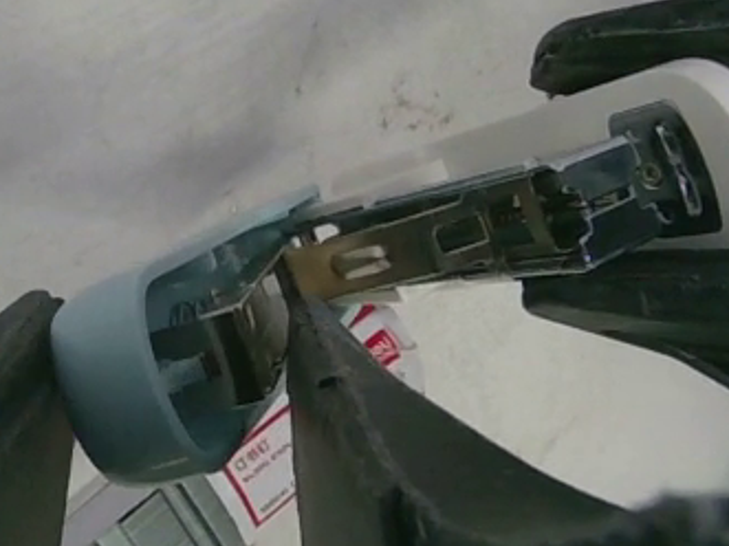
In terms of distance to the camera, which is greater: the shiny metal magazine at pixel (479, 230) or the point at (29, 67)? That's the point at (29, 67).
Camera-to-point at (104, 461) range? 12.7 cm, roughly.
Distance of the point at (60, 326) from the lens? Approximately 12.4 cm.
What distance separates the point at (423, 419) from the camera? About 9.7 cm.
Compute the depth of the point at (5, 421) in camera coordinates. Looks like 9.4 cm.
Find the real distance, not the image one, between the shiny metal magazine at pixel (479, 230) and the point at (423, 419). I get 5.5 cm.
